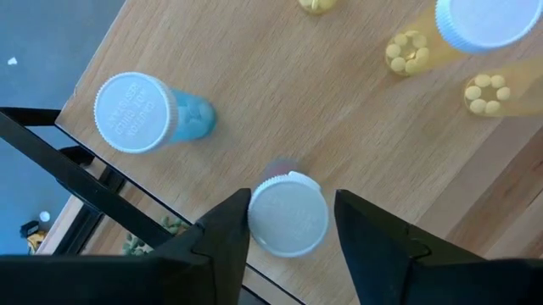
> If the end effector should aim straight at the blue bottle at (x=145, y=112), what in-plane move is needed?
Just 5.1 centimeters left and 3.8 centimeters up.
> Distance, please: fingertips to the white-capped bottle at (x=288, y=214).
Around 2.4 centimeters to the white-capped bottle at (x=288, y=214).
